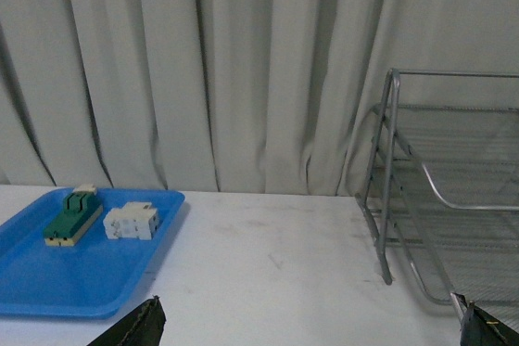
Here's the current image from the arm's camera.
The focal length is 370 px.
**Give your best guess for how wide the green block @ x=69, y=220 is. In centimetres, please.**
5.3 centimeters

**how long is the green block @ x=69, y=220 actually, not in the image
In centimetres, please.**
Best guess, 12.1 centimeters.

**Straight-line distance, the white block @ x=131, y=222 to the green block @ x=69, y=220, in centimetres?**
Roughly 10.4 centimeters.

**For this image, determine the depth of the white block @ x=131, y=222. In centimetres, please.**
I'd say 57.6 centimeters.

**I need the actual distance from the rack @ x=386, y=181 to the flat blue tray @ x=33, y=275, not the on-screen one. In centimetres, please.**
52.4 centimeters or so.

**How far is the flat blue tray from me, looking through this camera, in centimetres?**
The depth is 52.2 centimeters.

